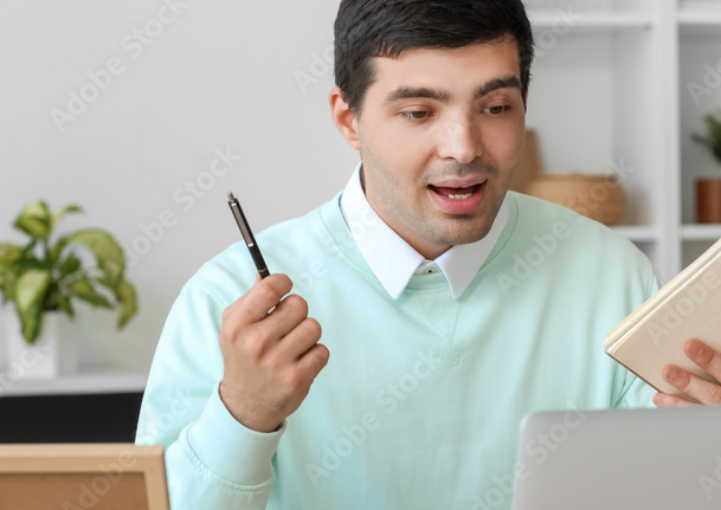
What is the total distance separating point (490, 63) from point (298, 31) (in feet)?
5.04

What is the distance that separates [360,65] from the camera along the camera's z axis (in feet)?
5.12

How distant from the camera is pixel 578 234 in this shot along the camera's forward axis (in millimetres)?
1699

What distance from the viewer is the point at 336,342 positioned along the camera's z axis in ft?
5.14

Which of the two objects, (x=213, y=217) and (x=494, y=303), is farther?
(x=213, y=217)

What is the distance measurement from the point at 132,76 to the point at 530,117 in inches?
40.5

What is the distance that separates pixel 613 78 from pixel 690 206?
400mm

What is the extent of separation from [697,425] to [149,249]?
85.7 inches

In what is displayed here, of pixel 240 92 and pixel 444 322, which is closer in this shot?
pixel 444 322

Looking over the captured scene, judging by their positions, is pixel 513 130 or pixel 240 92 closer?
pixel 513 130

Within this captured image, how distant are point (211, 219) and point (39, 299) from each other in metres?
0.51

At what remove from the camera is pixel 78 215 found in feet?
9.38

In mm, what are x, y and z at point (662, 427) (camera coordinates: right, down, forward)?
(230, 132, 854)

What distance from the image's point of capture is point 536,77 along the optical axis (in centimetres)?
301

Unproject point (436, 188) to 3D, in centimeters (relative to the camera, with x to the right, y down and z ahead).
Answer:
(10, -9, 152)

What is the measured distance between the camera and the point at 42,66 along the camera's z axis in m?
2.85

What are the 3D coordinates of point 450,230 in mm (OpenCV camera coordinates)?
(121, -33, 1525)

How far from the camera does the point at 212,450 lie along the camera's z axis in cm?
125

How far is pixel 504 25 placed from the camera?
1519 millimetres

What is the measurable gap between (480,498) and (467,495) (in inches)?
0.7

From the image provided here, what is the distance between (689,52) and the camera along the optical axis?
9.95 ft
